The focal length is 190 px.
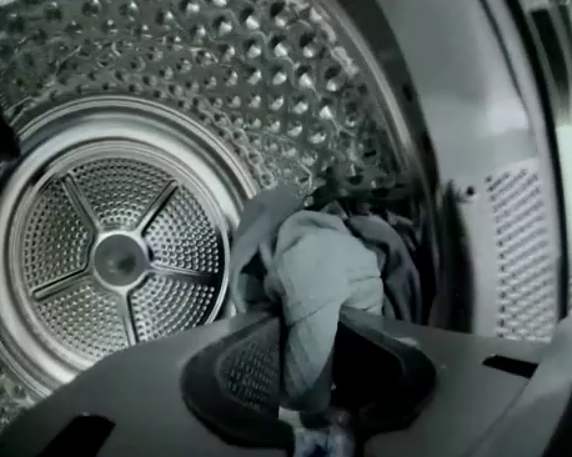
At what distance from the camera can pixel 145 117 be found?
0.870 ft

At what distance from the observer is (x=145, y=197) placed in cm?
31.0

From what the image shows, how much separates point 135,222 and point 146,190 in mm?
64

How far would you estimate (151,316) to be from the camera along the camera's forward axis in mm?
294

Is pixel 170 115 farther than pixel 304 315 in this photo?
Yes

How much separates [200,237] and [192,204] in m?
0.068

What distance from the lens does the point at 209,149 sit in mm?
333

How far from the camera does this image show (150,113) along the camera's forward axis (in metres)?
0.266

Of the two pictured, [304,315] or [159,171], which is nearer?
[304,315]

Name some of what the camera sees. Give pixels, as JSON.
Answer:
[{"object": "washing machine drum", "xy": [123, 260]}, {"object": "bunched grey-blue garment", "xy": [315, 272]}]

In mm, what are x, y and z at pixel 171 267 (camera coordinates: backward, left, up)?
(-323, 212, -75)

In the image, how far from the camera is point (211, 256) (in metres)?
0.366

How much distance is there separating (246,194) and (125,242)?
24.6 cm

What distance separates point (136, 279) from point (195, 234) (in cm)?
13.6

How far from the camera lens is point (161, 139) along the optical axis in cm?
29.4

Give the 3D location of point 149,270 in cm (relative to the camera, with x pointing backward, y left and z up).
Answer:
(-30.0, 24.5, -7.8)

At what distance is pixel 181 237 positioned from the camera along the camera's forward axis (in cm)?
34.0
